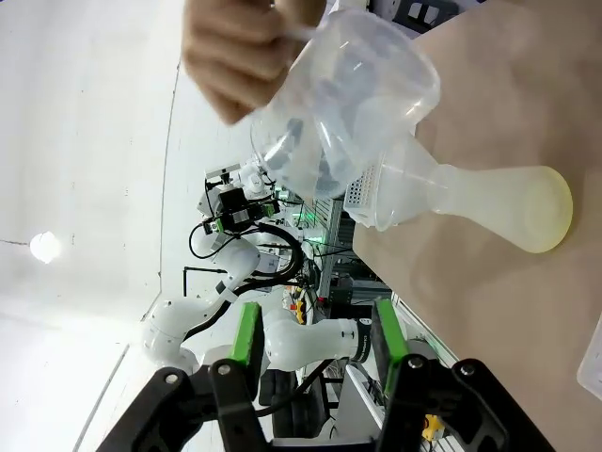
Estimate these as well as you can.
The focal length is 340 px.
Query: Can you estimate how far the spot at pixel <471, 111> is from the spot at pixel <60, 99> (millimeters)? Leave out the unit.
Result: 4716
Query: depth from camera for the spot at pixel <131, 201>
[millimeters] Leave out the unit.
Result: 3884
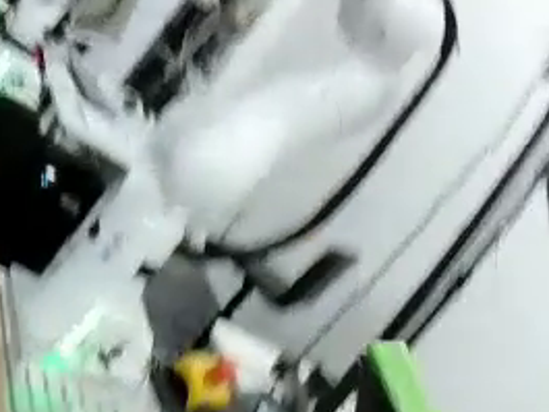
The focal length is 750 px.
Query: Can you estimate how far the spot at pixel <264, 336> is from the spot at pixel <264, 216> (millimeters)? Leave out the unit.
Result: 781
Query: depth from camera for the spot at pixel <264, 336>
[millimeters] Leave out the unit.
Result: 3736
